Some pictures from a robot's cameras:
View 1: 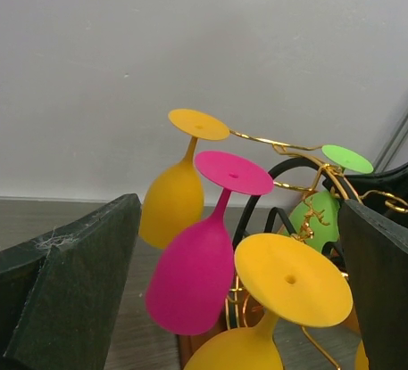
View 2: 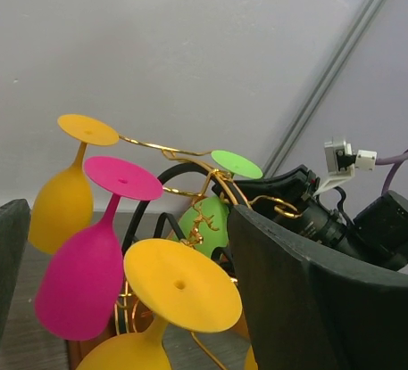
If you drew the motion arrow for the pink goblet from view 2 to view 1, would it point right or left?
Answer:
right
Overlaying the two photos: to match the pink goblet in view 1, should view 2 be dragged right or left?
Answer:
right
